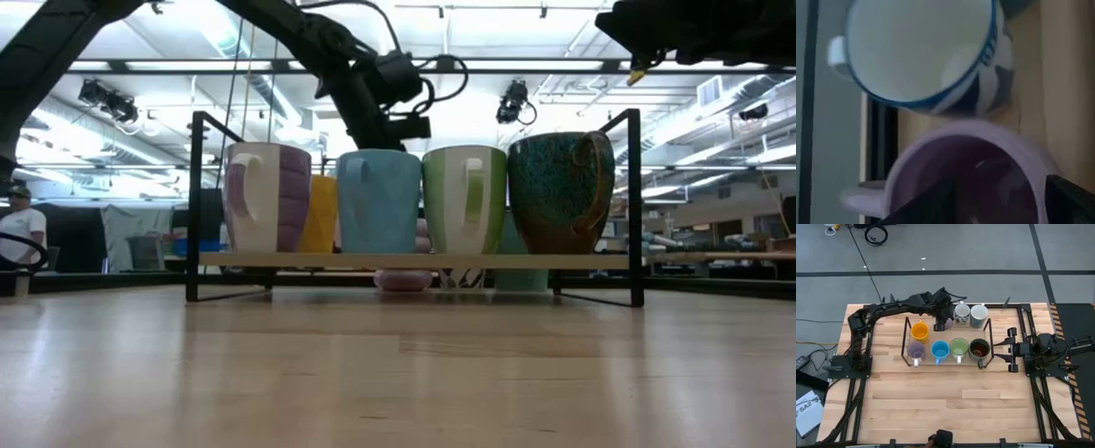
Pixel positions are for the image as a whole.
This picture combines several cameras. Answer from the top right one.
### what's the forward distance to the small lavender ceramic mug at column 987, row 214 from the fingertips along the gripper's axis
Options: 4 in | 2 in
2 in

